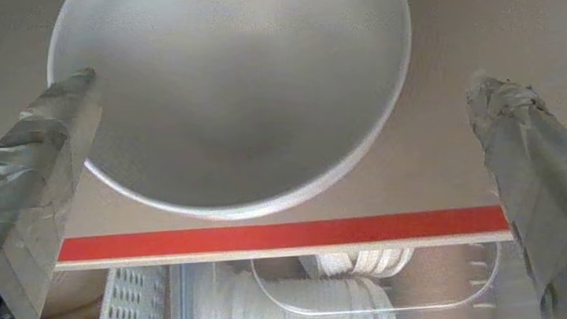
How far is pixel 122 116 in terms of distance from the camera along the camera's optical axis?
0.187 m

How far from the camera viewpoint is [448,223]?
0.197 metres

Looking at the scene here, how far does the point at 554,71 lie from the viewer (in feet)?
0.710

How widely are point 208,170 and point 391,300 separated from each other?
0.268 m

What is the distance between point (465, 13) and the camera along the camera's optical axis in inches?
9.06

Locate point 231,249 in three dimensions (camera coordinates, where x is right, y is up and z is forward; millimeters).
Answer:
(-21, -35, 202)

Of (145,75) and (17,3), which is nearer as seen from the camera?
(145,75)

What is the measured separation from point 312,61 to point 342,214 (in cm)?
6.3

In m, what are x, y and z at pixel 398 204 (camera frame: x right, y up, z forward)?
(0.044, -0.017, 0.203)

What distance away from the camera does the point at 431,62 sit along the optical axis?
224 millimetres

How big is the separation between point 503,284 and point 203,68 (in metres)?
0.315

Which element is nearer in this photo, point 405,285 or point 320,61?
point 320,61

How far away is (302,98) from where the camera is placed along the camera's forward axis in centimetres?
20.5

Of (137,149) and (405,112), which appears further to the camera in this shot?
(405,112)

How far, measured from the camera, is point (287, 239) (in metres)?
0.201

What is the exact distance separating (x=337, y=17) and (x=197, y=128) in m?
0.072

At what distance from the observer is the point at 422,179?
20.7cm

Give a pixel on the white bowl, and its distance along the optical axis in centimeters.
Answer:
[231,57], 22.1 centimeters
